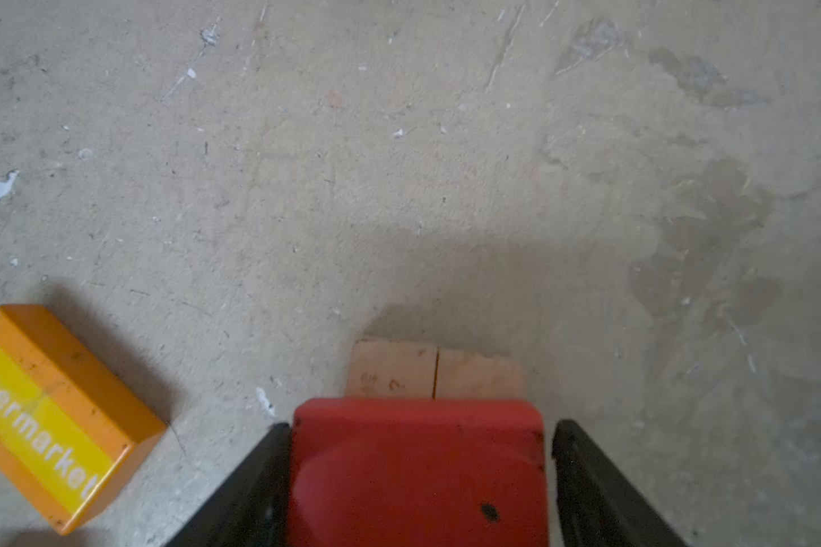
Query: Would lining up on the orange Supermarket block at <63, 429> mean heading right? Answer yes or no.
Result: no
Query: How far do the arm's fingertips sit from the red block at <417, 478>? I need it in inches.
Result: The red block at <417, 478> sits 0.4 inches from the gripper's fingertips.
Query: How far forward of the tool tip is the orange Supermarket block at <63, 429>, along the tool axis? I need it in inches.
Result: To be level with the orange Supermarket block at <63, 429>, the gripper must still advance 0.4 inches.
